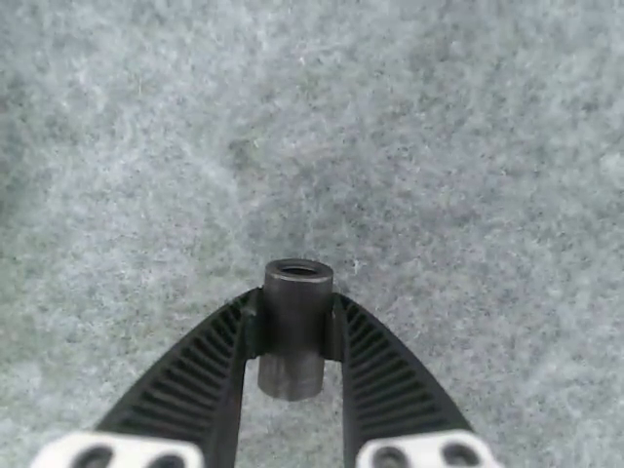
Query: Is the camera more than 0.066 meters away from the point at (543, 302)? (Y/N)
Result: Y
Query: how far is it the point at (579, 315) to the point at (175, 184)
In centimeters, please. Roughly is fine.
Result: 14 centimeters
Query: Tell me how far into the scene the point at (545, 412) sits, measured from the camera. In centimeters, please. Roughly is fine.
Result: 15 centimeters
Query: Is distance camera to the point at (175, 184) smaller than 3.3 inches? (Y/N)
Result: N
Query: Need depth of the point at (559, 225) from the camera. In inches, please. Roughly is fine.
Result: 6 inches
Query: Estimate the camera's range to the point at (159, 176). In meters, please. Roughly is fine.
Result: 0.15 meters
